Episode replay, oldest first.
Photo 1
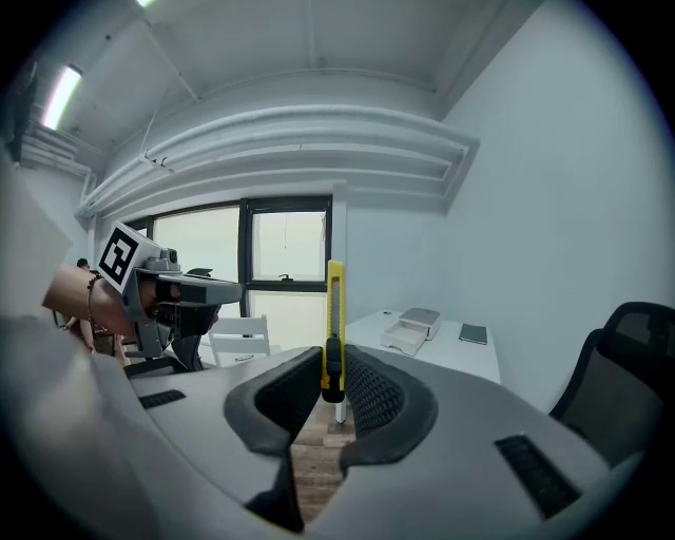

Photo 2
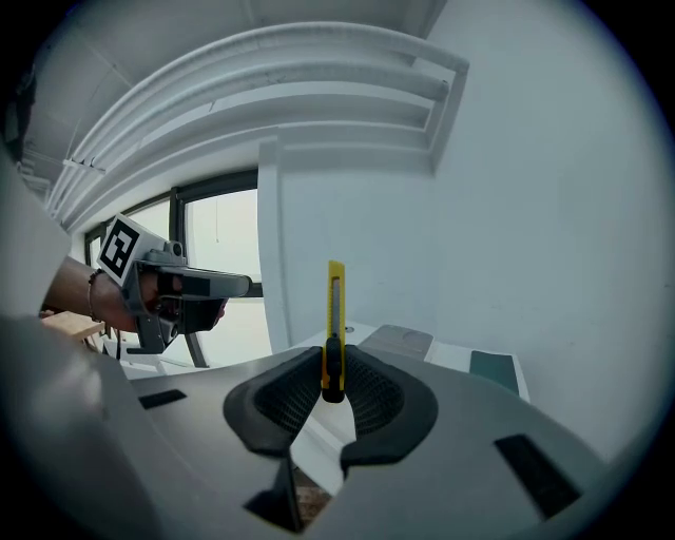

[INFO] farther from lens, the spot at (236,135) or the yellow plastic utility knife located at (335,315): the spot at (236,135)
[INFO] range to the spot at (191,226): 102.0 cm
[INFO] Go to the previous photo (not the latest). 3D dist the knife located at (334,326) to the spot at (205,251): 204.9 cm
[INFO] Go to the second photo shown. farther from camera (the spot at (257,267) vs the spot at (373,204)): the spot at (257,267)
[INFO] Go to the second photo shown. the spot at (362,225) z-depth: 83.0 cm
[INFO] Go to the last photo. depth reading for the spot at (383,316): 88.2 cm
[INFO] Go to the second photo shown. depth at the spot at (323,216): 81.4 cm
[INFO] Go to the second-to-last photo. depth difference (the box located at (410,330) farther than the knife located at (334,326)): 68.9 cm
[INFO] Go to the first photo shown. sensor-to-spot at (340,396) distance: 9.8 cm
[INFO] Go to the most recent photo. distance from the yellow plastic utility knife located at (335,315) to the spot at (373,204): 83.2 cm
